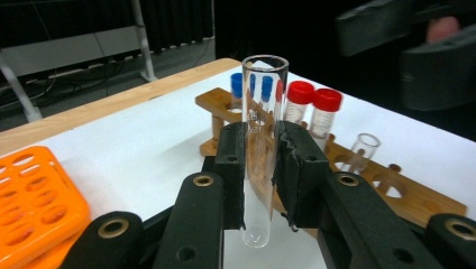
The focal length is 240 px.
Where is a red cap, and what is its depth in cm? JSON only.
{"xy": [328, 98], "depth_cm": 17.7}
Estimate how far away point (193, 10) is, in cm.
230.2
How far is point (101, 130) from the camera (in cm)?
35.2
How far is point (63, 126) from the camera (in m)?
0.390
